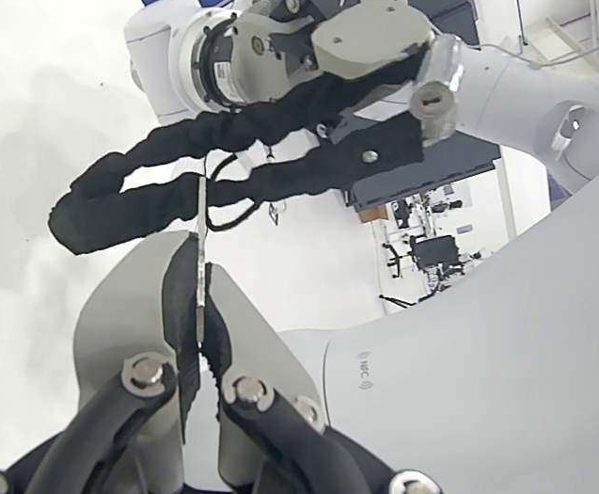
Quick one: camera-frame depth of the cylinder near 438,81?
21.5 cm

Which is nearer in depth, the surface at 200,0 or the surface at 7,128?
The surface at 7,128

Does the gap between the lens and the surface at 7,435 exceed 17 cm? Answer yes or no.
Yes

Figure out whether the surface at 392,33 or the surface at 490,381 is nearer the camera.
The surface at 392,33

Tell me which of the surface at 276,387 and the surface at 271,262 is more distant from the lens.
The surface at 271,262

